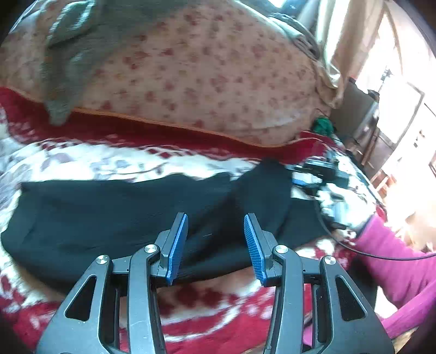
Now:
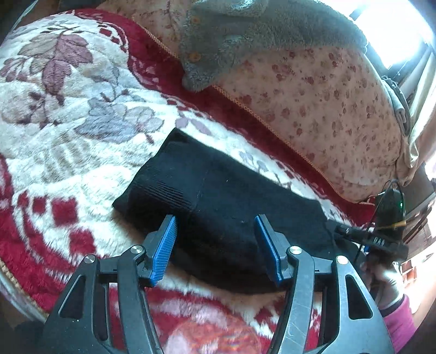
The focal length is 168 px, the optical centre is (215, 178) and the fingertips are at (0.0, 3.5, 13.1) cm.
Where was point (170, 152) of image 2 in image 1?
[20, 205]
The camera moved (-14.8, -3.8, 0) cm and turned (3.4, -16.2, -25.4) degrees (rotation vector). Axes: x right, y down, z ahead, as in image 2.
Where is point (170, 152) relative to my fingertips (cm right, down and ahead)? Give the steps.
Match in image 1: (20, 205)
Lens distortion: too large to triangulate
Depth by eye ≈ 15.3 cm
Right of the camera ≈ -4.3 cm
Down from the camera ≈ -2.5 cm
From the fingertips = (right, down, depth) - fingertips = (-4.3, -2.5, 15.3) - (0.0, 3.5, 13.1) = (-4.3, -6.0, 2.2) cm
Between the fingers? no
